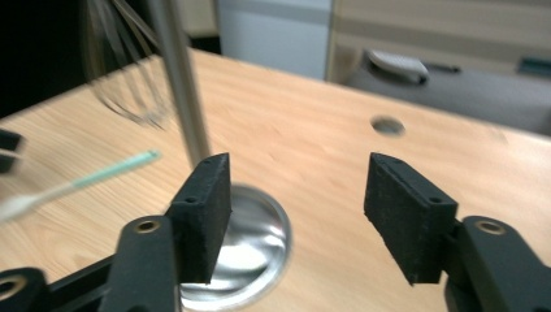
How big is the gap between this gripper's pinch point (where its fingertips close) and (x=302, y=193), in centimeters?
22.9

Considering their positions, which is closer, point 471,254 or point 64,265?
point 471,254

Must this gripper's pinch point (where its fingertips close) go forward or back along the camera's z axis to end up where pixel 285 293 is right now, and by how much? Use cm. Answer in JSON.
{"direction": "forward", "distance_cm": 13.6}

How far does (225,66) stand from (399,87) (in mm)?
1392

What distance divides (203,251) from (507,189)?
397mm

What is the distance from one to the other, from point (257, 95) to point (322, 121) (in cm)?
13.8

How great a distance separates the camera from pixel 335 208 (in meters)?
0.319

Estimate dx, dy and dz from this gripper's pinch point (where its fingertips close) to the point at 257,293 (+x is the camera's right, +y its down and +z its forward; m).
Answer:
(-0.024, 0.114, 0.134)

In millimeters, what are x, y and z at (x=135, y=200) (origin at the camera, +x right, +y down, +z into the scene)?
(-164, 53, 332)

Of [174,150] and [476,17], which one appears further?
[476,17]

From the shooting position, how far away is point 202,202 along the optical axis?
71 mm

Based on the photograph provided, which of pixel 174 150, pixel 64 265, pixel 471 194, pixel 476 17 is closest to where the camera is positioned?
pixel 64 265

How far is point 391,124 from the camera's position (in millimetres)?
441

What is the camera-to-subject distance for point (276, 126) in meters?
0.441

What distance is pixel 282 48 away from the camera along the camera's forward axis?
1.590 meters

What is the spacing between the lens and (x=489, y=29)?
106.8 cm

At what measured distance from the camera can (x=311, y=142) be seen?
0.410m

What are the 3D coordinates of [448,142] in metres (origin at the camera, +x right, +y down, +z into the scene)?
(0.251, -0.019, 0.405)

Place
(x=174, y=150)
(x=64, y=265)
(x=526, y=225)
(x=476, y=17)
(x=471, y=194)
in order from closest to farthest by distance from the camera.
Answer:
1. (x=64, y=265)
2. (x=526, y=225)
3. (x=471, y=194)
4. (x=174, y=150)
5. (x=476, y=17)

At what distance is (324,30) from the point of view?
1398 millimetres

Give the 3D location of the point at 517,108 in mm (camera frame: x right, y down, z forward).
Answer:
(1288, -251, 1485)

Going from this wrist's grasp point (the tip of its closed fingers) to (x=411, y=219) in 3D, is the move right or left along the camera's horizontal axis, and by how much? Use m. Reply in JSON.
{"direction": "right", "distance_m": 0.027}

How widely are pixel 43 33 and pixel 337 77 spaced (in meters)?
1.407

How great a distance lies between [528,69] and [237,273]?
1365mm

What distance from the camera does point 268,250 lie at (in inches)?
10.80

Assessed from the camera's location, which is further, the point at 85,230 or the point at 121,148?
the point at 121,148

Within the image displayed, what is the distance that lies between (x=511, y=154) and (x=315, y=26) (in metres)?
1.222
